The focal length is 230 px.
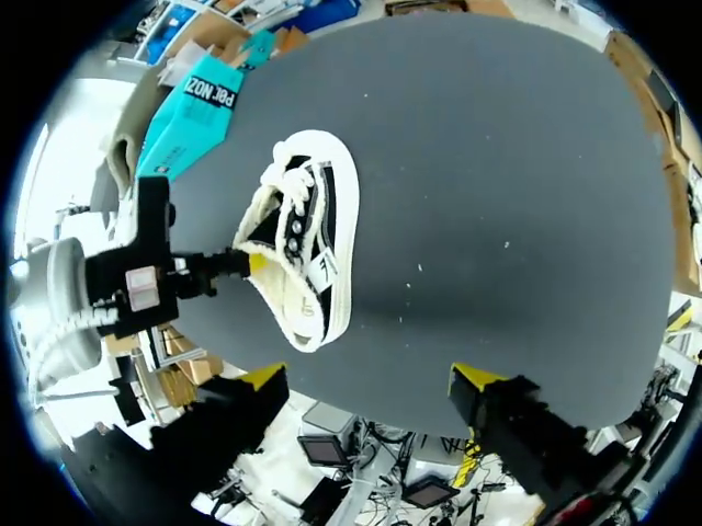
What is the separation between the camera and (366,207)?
0.256 meters

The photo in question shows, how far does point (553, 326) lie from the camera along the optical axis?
18.5cm

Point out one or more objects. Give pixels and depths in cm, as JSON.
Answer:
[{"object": "desk", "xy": [494, 164], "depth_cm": 19.6}, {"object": "shoe", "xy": [313, 247], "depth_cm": 22.2}]

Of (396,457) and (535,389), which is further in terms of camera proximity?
(396,457)

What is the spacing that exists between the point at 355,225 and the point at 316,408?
3.479 ft

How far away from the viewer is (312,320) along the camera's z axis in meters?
0.250

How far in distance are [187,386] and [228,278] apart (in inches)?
109.19

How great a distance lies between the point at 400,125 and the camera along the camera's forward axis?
0.752ft

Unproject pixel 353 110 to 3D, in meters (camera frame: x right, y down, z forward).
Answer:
(-0.016, -0.231, 0.249)

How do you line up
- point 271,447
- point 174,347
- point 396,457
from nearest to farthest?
point 396,457
point 174,347
point 271,447

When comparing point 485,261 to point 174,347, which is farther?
point 174,347

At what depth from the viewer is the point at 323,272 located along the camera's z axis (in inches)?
8.91

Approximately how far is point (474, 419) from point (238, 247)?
0.233 metres

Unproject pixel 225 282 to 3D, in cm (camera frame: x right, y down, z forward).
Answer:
(-26.2, 0.3, 37.3)

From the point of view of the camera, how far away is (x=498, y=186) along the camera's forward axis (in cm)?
19.8

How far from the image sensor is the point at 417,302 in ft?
0.799

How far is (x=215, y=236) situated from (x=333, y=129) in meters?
0.301

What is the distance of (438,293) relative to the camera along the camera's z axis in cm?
23.4
